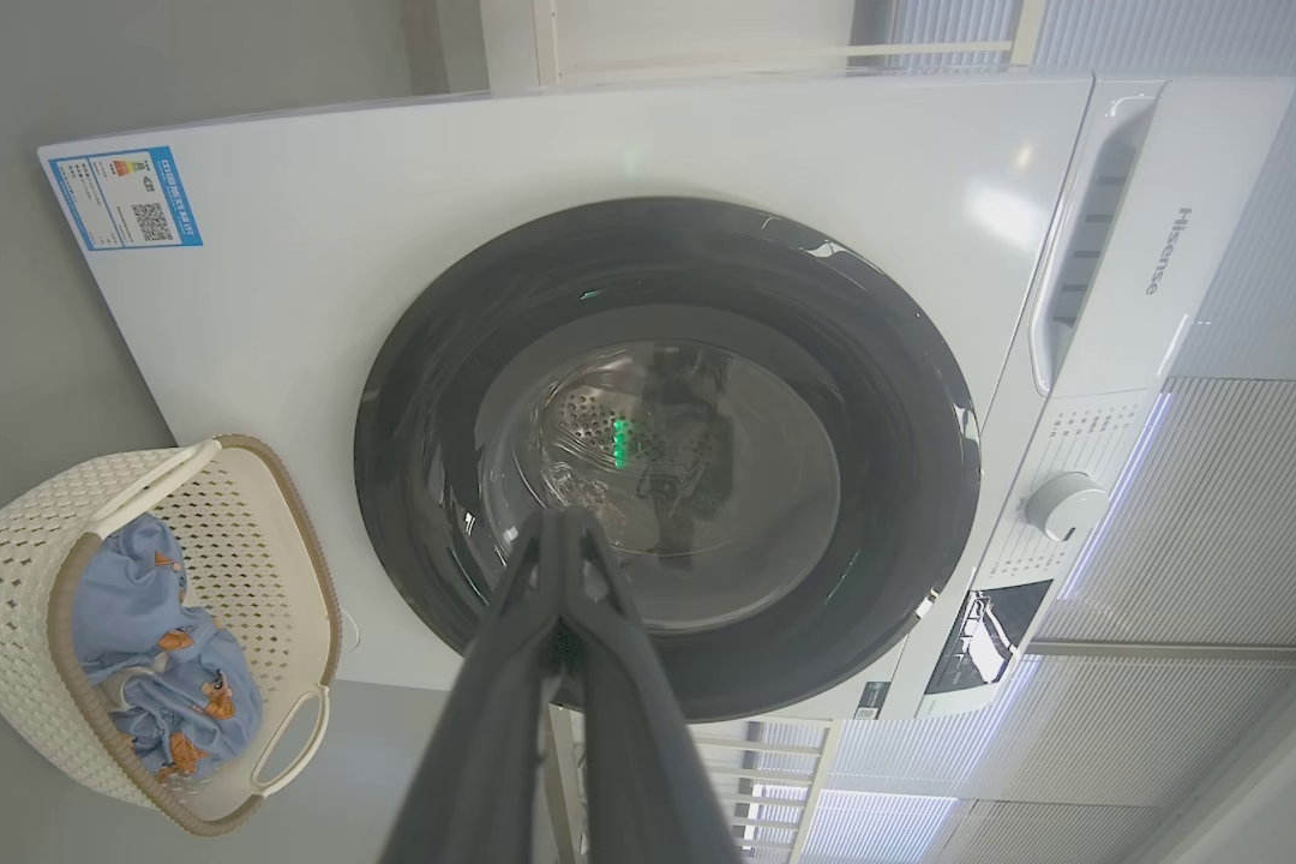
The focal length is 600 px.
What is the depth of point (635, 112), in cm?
34.0
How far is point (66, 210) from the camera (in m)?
0.409
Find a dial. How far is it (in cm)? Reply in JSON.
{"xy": [1063, 505], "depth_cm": 43.5}
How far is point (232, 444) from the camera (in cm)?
44.1
